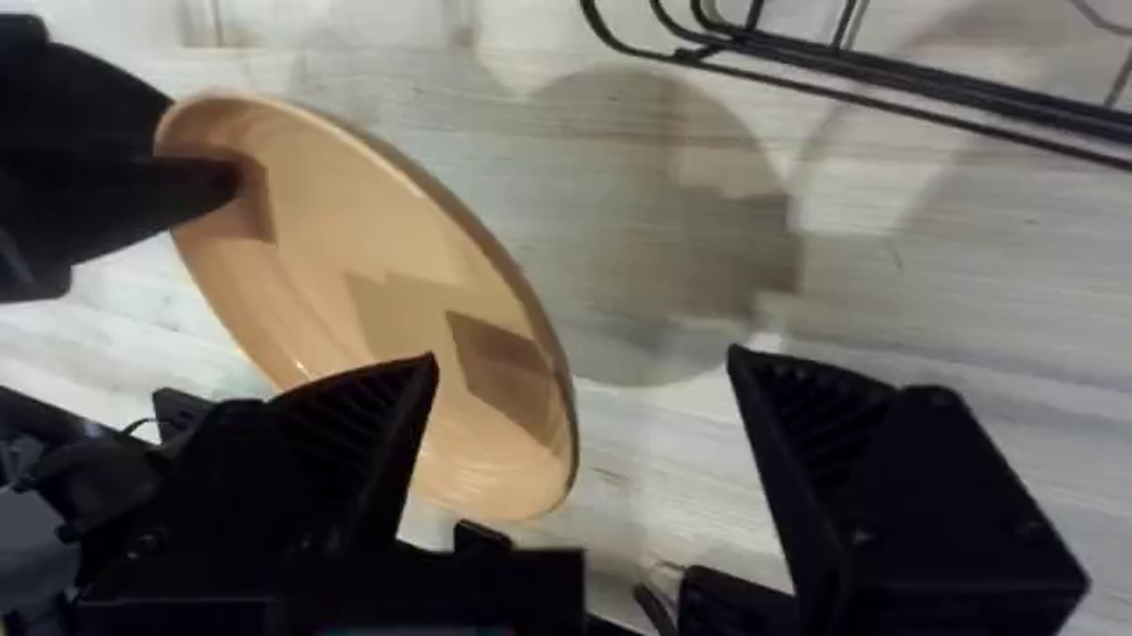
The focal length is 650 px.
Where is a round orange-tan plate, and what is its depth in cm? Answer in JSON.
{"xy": [356, 274], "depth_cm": 23.0}
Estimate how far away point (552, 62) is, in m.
0.339
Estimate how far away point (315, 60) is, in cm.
40.8
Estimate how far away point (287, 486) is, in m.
0.126
